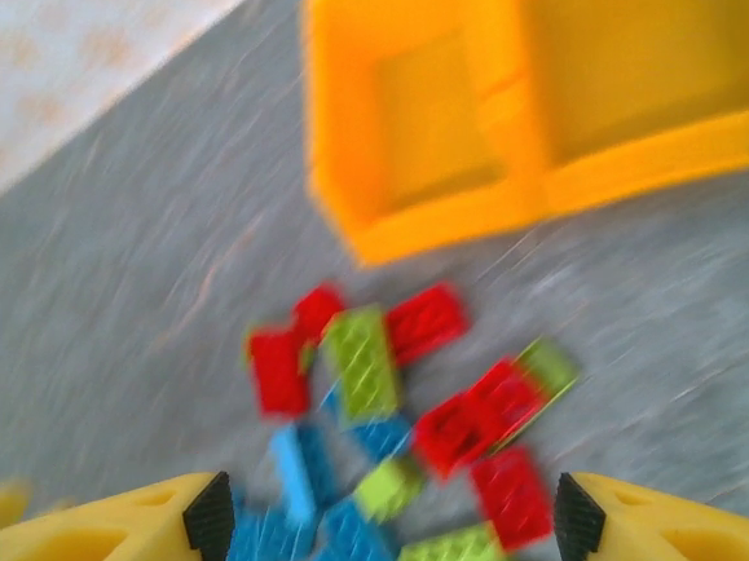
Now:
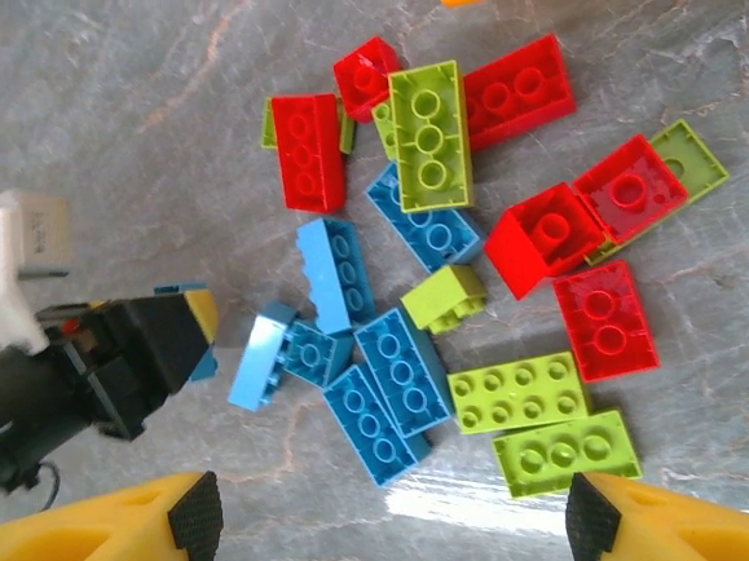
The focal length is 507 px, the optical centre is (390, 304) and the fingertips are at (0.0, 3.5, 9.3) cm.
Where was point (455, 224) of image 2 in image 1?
[391, 423]
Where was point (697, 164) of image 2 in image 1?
[555, 371]
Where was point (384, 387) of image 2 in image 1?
out of view
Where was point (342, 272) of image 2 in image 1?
[310, 467]
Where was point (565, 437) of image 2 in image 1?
out of view
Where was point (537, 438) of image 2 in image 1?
out of view
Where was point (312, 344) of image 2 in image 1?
[287, 533]
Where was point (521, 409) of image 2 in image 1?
out of view
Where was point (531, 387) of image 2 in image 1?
[464, 558]
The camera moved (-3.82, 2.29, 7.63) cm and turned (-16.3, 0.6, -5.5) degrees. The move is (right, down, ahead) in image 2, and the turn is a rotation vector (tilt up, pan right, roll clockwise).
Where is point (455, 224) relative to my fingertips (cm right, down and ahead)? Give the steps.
In image 1: (391, 423)
Lens distortion: small
With the camera's turn undone = (391, 423) rotated by (16.3, -0.6, 5.5) degrees = (381, 276)
Shift in x = 381 − 455 = -74 px
Pixels from centre = 381 − 390 = -9 px
Depth = (focal length × move right − pixels from centre × move ahead) / shift = (507 × (-3.82) − (-9) × 7.63) / (-74) = (-1936.74 − (-68.67)) / (-74) = -1868.07 / (-74) = 25.2 cm
Right of the camera = (x − centre x) × depth / focal length = (455 − 390) × 25.2 / 507 = 3.2 cm
Down from the camera = (y − centre y) × depth / focal length = (224 − 304) × 25.2 / 507 = -4.0 cm
Offset = (right, down, depth) − fingertips = (3.2, -4.0, 25.2) − (0.0, 3.5, 9.3) = (3.2, -7.5, 15.9) cm
Between the fingers? no
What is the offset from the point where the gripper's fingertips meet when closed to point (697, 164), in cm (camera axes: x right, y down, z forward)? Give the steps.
In image 1: (555, 371)
Lens distortion: small
With the camera's turn undone = (555, 371) rotated by (16.3, -0.6, 5.5) degrees = (549, 241)
Shift in x = 549 − 697 = -148 px
Pixels from centre = 549 − 390 = 159 px
Depth = (focal length × move right − pixels from centre × move ahead) / shift = (507 × (-3.82) − 159 × 7.63) / (-148) = (-1936.74 − 1213.17) / (-148) = -3149.91 / (-148) = 21.3 cm
Right of the camera ≈ 13.0 cm
Down from the camera ≈ -6.0 cm
Offset = (right, down, depth) − fingertips = (13.0, -6.0, 21.3) − (0.0, 3.5, 9.3) = (13.0, -9.5, 12.0) cm
Between the fingers? no
